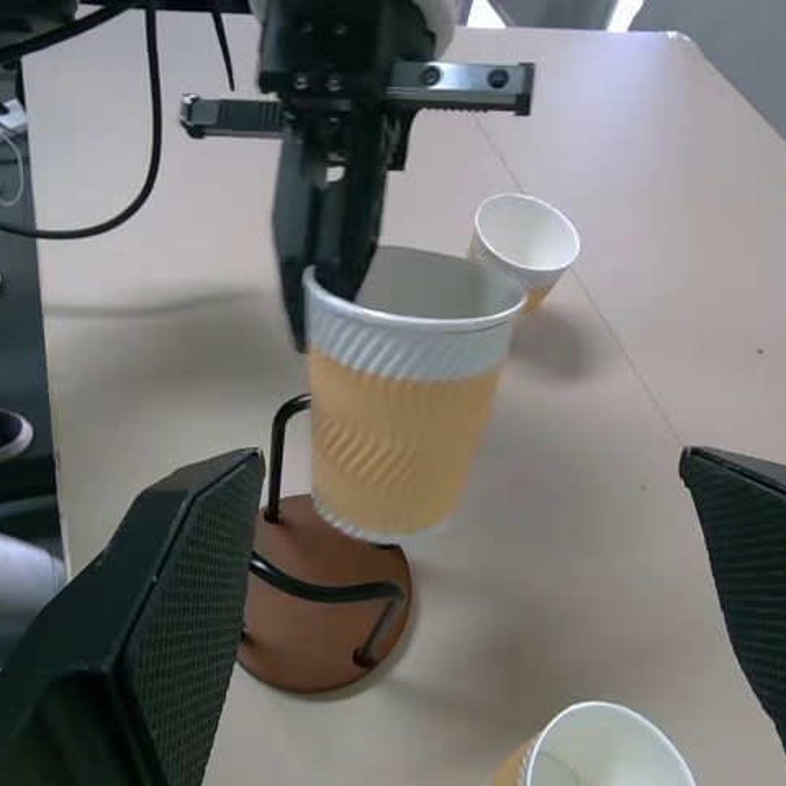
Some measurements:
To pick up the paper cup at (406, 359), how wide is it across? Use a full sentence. Measured across, the paper cup at (406, 359) comes to 6.0 centimeters.
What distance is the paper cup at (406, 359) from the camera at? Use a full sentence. The paper cup at (406, 359) appears at a camera distance of 18.8 centimeters.
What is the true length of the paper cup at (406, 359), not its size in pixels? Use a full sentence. Physically, the paper cup at (406, 359) is about 10.3 centimeters in length.
